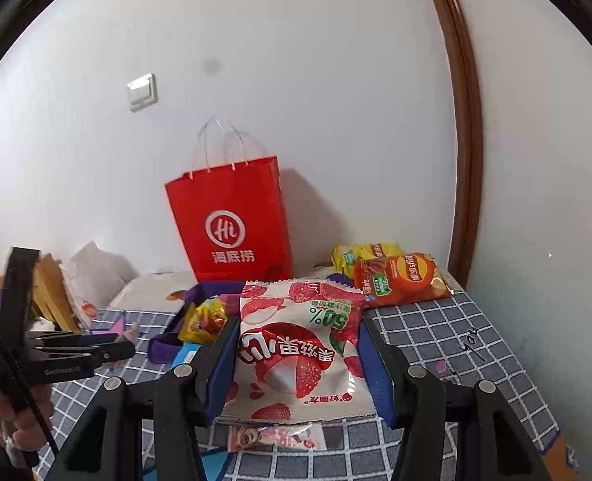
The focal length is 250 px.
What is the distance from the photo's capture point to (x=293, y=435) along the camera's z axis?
207mm

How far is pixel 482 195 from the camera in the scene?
49.6 centimetres

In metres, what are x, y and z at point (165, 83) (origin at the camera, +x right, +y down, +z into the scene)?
(-0.322, -0.398, 0.467)

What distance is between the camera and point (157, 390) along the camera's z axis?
60 mm

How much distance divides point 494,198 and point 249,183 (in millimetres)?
557

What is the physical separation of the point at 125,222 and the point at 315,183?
22.05 inches

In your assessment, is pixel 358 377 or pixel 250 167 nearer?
pixel 358 377

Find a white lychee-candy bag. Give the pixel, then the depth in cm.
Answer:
(299, 347), 9.8 cm

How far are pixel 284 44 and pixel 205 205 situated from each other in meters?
0.406

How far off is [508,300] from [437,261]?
0.854ft

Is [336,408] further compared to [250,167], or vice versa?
[250,167]

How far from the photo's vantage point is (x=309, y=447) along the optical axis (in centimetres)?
20.0

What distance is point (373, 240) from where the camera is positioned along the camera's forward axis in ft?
2.064

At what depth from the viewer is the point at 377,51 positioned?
17.15 inches

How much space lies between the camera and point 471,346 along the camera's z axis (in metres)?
0.305

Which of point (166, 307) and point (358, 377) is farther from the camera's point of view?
point (166, 307)

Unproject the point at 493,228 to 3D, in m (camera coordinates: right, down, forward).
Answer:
(0.479, -0.040, 0.470)

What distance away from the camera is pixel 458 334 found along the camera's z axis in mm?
338
